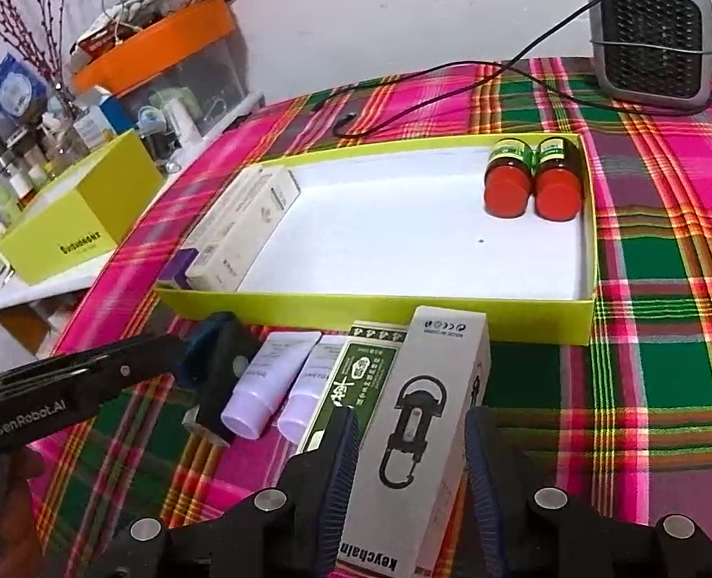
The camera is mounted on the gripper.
1. How far off is the white keychain box @ column 419, row 441 from whoever took this picture?
Maybe 5 inches.
2. How far off is the point at column 399, row 10 from whoever took this picture?
Maybe 24 inches.
3. How far off is the point at column 601, row 234 from whoever took this picture?
Maybe 9 inches.
4. How far off is the point at column 438, row 243 from whoever took this picture?
Maybe 10 inches.
5. How far off is the point at column 335, row 23 from whoever took this picture?
Maybe 25 inches.
6. How far off is the point at column 509, row 312 from whoever took this picture?
Maybe 7 inches.
7. Can you tell how far the point at column 474, row 120 is from the camera?
Depth: 14 inches.
